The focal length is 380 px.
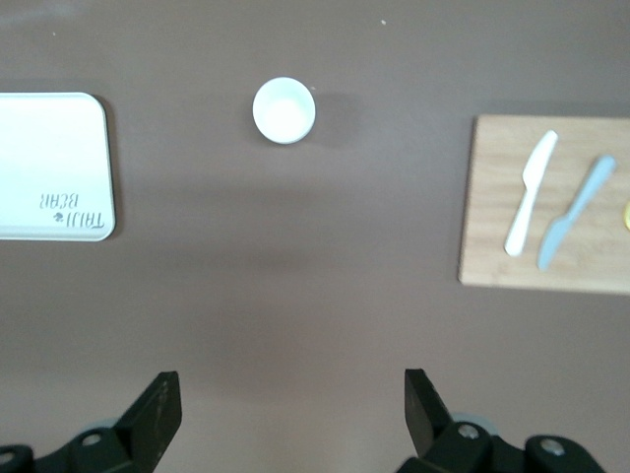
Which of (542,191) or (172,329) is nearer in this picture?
(542,191)

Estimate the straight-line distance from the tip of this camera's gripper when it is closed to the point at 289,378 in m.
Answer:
0.489

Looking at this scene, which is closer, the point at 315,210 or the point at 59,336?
the point at 315,210

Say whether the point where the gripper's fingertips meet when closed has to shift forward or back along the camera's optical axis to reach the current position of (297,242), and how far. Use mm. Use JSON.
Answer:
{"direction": "forward", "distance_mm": 413}

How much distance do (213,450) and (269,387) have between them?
0.537 ft

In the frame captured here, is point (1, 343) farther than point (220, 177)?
Yes

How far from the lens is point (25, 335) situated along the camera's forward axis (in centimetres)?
64.1

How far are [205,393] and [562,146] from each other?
2.164ft

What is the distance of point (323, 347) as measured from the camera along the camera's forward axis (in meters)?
0.606

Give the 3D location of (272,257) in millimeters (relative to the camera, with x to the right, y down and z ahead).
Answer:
(-69, 30, 584)

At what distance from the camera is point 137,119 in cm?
55.9

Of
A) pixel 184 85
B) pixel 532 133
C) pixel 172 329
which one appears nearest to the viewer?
pixel 532 133

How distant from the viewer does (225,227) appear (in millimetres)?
580

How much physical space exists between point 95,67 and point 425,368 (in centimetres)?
67.2

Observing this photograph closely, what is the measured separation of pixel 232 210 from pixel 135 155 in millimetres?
168

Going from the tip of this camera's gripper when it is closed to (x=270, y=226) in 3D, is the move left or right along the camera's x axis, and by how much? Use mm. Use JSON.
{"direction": "left", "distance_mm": 60}

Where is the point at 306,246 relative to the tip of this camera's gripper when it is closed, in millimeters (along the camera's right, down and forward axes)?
(-6, -47, 413)

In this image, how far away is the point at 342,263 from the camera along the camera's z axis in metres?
0.578

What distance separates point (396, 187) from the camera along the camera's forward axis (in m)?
0.551

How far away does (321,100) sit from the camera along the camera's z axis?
1.760 ft

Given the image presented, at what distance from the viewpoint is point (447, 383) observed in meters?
0.602

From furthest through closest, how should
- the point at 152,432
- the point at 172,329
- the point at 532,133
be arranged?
the point at 172,329, the point at 532,133, the point at 152,432

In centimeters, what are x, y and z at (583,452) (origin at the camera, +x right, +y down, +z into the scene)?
(6.6, 5.3, 9.4)

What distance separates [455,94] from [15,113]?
645 mm

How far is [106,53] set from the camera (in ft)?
1.785

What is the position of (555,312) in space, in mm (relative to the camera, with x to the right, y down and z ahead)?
(358, 112, 567)

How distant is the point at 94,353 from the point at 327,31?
0.629 metres
